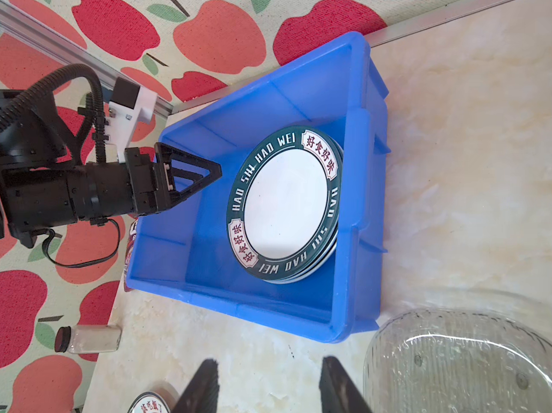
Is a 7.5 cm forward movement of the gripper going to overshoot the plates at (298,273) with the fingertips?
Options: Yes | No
No
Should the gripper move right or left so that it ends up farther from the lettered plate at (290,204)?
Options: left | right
left
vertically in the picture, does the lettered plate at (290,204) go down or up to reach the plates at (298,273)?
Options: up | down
down
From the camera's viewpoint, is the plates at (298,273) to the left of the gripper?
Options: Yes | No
No
